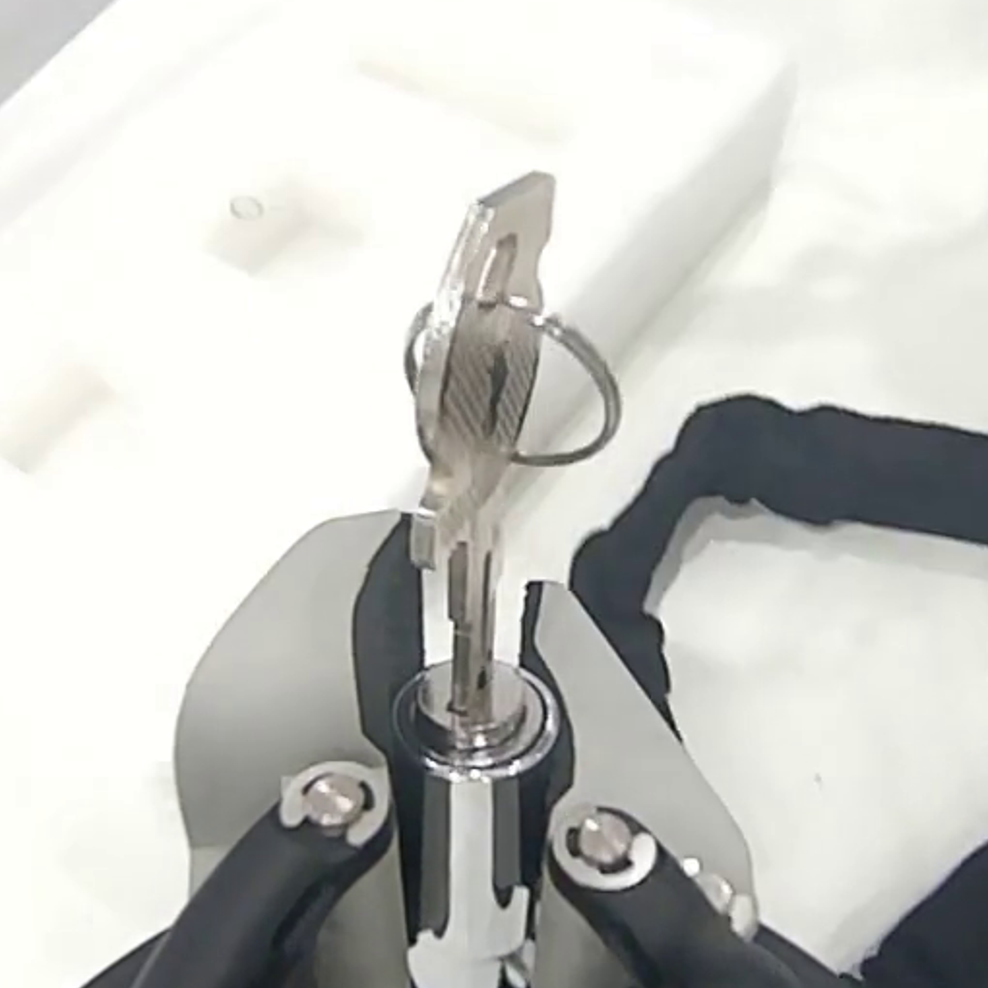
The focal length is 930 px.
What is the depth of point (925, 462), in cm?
24.5
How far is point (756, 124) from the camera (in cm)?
29.9
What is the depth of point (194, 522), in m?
0.229
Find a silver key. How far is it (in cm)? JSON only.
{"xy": [479, 338], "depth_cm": 8.9}
